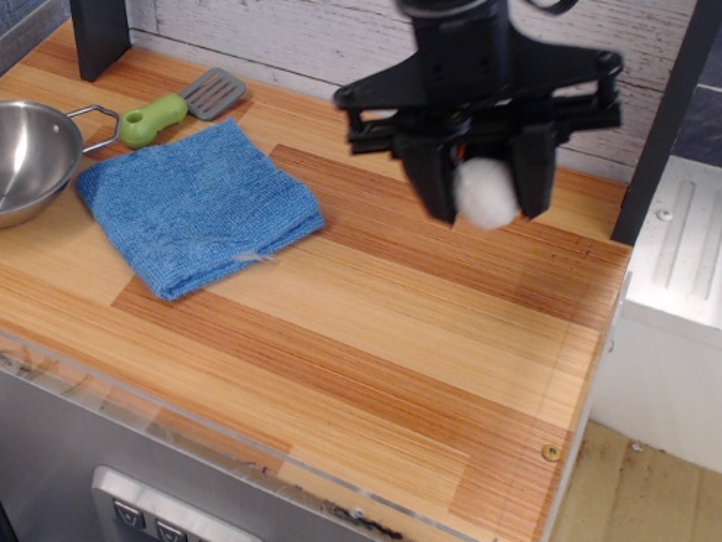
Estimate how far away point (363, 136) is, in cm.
35.4
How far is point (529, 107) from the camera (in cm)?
32.8
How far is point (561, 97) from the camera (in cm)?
33.2
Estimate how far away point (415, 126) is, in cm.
34.1
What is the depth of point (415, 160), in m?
0.345
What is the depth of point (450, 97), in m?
0.323
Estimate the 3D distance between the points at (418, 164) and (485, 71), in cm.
5.0
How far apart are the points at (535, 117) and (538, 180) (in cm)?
2.9
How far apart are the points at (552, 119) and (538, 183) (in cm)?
3.1
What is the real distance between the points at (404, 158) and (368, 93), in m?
0.029
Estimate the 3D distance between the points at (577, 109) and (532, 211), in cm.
4.9
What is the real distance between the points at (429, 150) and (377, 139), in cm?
2.4
